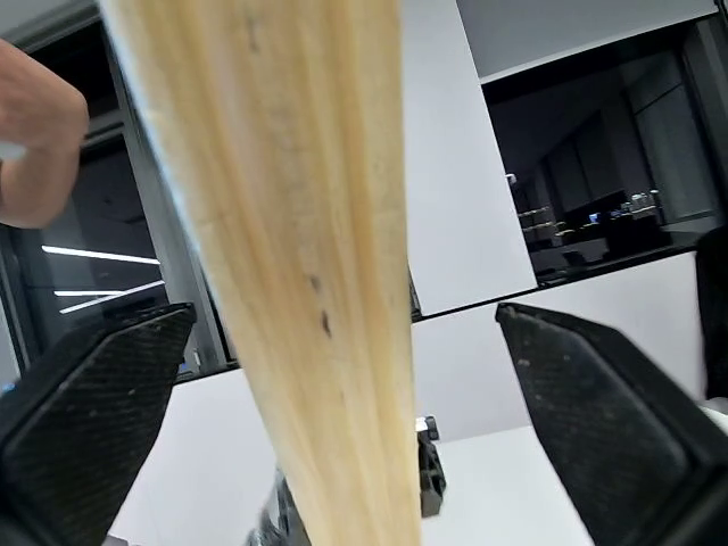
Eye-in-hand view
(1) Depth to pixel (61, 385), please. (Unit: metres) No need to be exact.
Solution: 0.06 metres.
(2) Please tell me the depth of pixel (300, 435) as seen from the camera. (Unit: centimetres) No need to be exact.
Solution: 9 centimetres.
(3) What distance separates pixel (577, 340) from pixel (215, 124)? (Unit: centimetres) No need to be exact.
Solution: 7 centimetres.
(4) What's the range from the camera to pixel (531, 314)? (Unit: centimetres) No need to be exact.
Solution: 8 centimetres.
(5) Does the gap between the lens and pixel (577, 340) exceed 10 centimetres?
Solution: No.
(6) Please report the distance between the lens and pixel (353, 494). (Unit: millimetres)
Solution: 95 millimetres.
